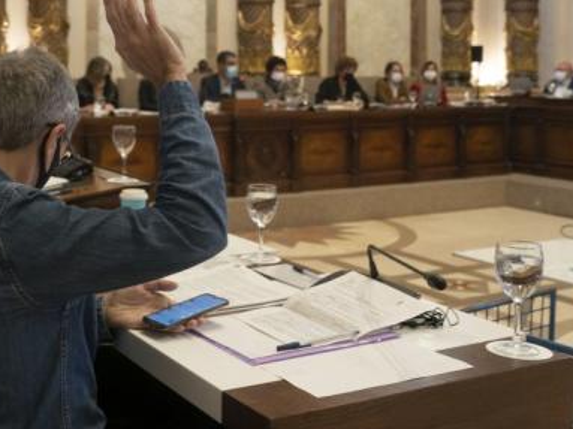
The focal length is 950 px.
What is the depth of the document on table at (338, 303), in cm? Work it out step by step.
Edges: (244, 321), (432, 306)
Real size ≈ 38.4 cm
Size in the image = √((432 − 244)² + (321 − 306)²) = 189 px
Distance = focal length × real size ÷ size in the image = 950 × 38.4 ÷ 189 = 193.0 cm
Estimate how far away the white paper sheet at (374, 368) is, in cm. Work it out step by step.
Edges: (277, 373), (470, 366)
Real size ≈ 34.0 cm
Size in the image = √((470 − 277)² + (373 − 366)²) = 193 px
Distance = focal length × real size ÷ size in the image = 950 × 34.0 ÷ 193 = 167.4 cm
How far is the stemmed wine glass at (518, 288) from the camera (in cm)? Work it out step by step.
Edges: (520, 242), (520, 360)
Real size ≈ 24.4 cm
Size in the image = 360 − 242 = 118 px
Distance = focal length × real size ÷ size in the image = 950 × 24.4 ÷ 118 = 196.4 cm
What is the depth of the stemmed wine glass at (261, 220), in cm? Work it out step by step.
Edges: (262, 183), (262, 263)
Real size ≈ 22.8 cm
Size in the image = 263 − 183 = 80 px
Distance = focal length × real size ÷ size in the image = 950 × 22.8 ÷ 80 = 270.8 cm
